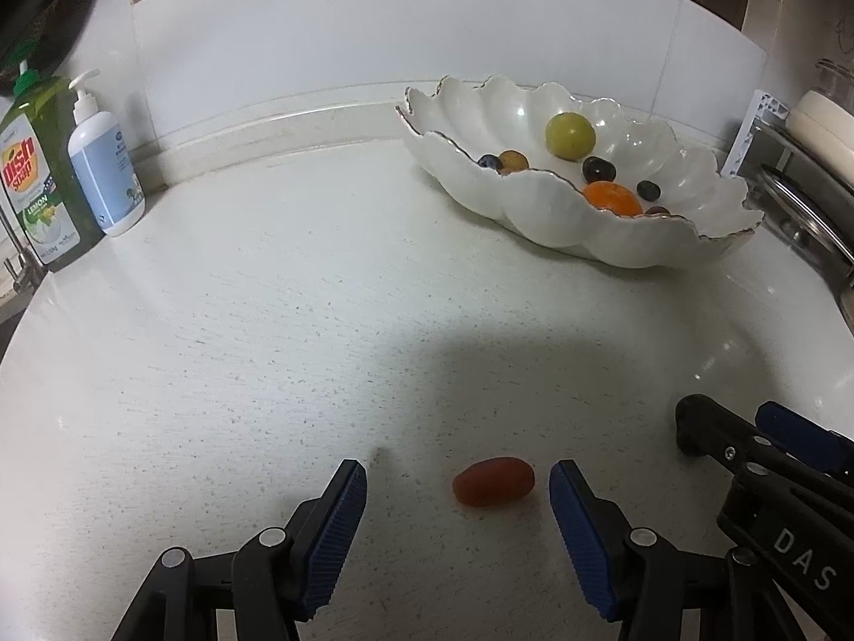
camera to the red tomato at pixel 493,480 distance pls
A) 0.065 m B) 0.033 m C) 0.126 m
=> C
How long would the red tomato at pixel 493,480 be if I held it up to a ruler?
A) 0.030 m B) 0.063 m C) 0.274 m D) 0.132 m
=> A
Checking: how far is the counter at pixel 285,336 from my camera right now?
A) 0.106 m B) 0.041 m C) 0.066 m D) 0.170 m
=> D
